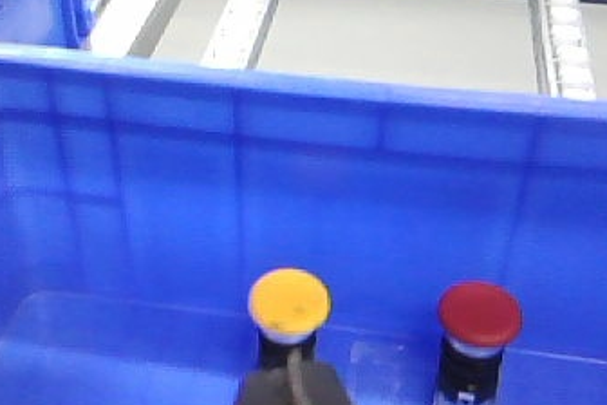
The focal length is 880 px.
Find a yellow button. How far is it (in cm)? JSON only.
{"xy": [288, 299], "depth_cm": 40.7}
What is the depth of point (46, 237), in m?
0.482
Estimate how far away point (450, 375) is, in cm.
42.0
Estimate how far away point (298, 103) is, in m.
0.400
